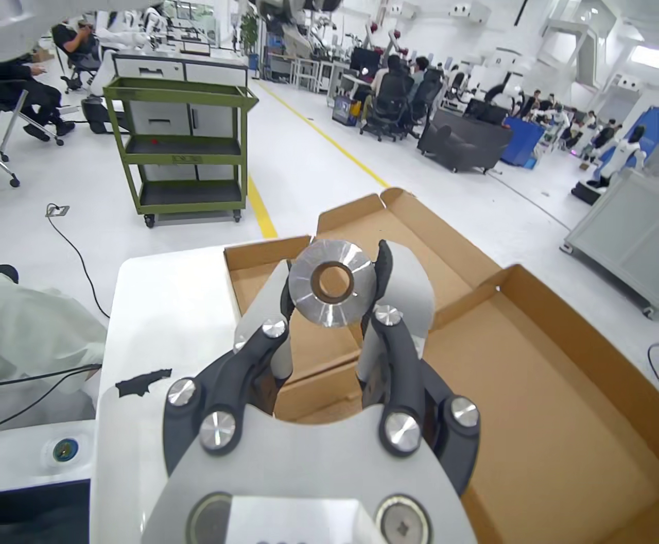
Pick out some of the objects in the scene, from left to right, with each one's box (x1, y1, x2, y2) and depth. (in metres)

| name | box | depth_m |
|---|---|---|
| green utility cart | [105, 77, 258, 228] | 1.406 |
| black tape piece | [115, 369, 172, 398] | 0.302 |
| grey metal cabinet | [190, 104, 235, 138] | 1.494 |
| green potted plant | [240, 10, 258, 70] | 4.302 |
| computer monitor | [350, 48, 381, 78] | 3.517 |
| black office chair | [360, 72, 414, 142] | 3.500 |
| black office chair | [400, 69, 443, 139] | 3.570 |

